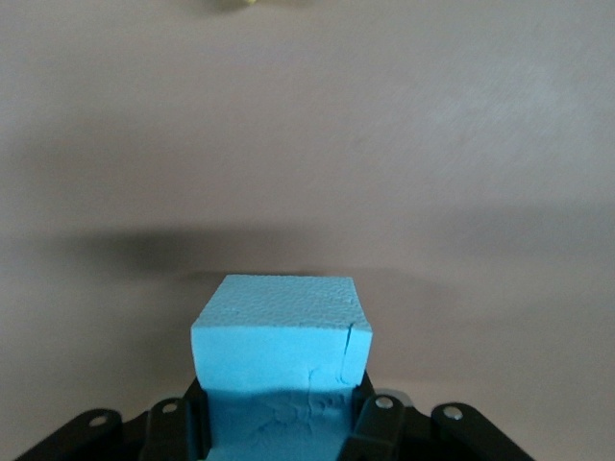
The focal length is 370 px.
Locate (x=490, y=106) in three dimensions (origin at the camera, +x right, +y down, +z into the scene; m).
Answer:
(0.105, -0.073, 0.214)

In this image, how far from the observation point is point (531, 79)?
0.21 metres

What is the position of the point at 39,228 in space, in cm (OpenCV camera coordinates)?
(-17.6, -0.3, 24.1)

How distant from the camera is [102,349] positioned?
0.814ft

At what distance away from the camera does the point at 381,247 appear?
9.01 inches

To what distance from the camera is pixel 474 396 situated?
0.24m

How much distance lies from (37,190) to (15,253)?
46mm

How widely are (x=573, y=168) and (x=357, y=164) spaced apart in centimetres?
12.5

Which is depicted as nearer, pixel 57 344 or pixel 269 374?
pixel 269 374

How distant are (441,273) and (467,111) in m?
0.10

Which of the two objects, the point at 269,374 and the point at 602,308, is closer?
the point at 269,374

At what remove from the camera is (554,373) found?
0.23 meters

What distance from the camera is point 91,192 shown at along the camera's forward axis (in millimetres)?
235

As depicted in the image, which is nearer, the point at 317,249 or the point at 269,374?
the point at 269,374

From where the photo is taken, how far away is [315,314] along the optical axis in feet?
0.43

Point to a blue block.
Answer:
(279,336)

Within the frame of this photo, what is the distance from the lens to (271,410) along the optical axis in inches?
5.01

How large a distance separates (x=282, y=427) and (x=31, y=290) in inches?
8.46
